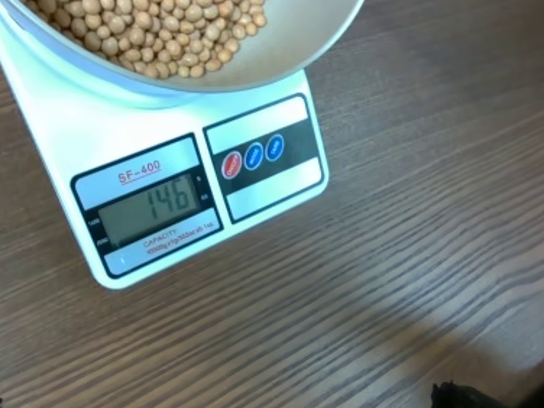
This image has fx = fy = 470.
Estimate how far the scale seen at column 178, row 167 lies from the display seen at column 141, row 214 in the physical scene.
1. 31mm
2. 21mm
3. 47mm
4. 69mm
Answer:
1
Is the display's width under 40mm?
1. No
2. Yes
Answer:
2
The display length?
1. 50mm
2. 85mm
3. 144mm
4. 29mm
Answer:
1
